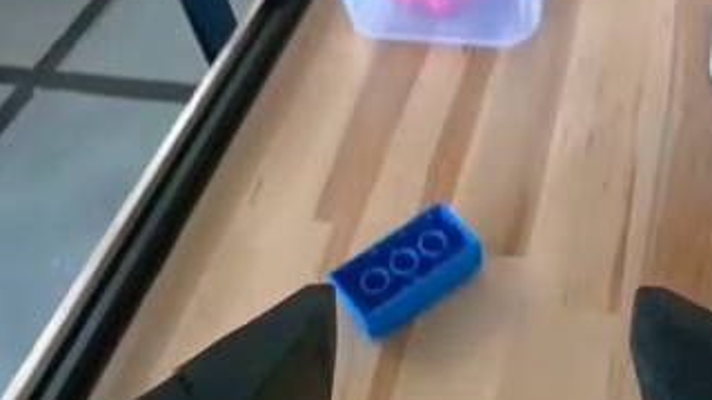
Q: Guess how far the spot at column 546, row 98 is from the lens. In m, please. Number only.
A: 0.403
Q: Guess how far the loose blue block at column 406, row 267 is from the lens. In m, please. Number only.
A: 0.335
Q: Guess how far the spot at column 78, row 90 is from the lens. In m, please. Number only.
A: 1.995
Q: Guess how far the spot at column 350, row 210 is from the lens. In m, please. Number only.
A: 0.383
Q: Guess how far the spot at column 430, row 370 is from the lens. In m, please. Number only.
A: 0.315
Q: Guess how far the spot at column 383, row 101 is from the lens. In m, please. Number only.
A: 0.430
